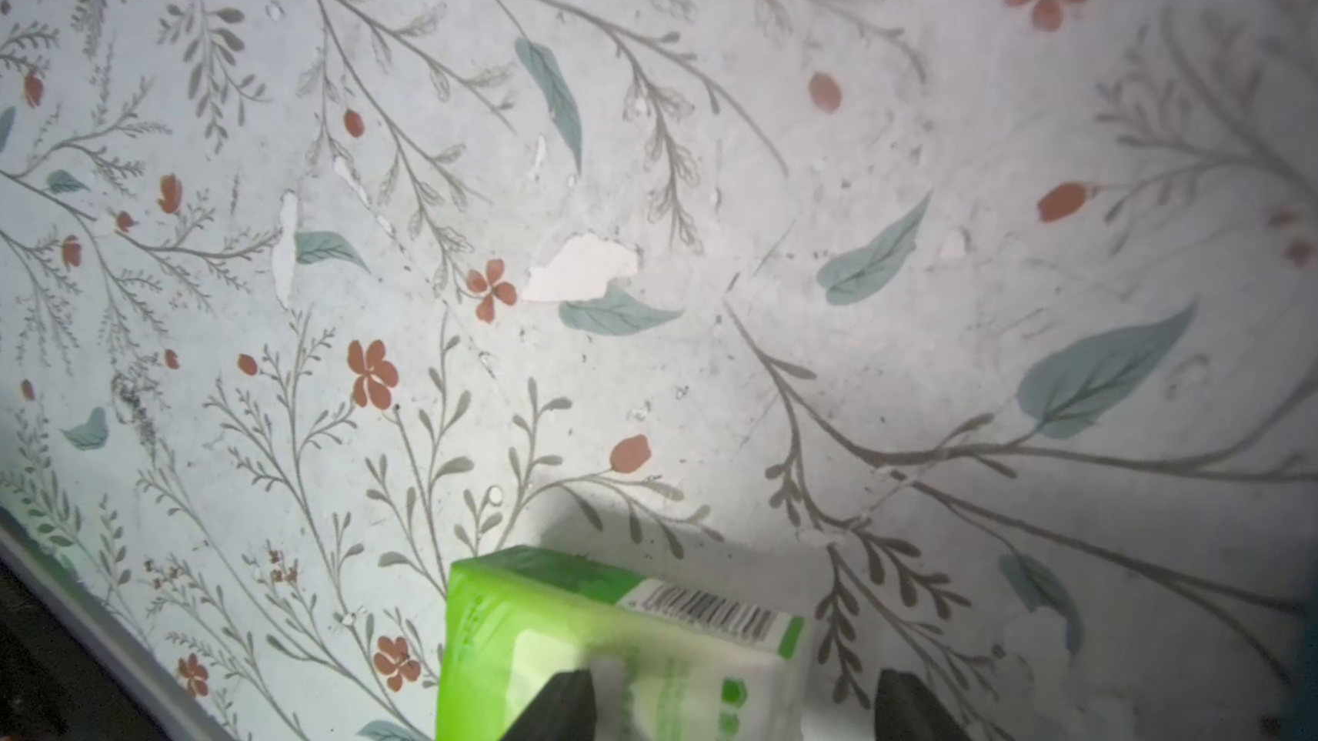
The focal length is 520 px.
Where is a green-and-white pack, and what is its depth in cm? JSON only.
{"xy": [695, 662], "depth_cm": 9.0}
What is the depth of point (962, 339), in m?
0.102
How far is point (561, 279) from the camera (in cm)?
12.6
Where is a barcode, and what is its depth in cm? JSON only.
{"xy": [689, 605], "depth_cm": 10.8}
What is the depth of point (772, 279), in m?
0.112
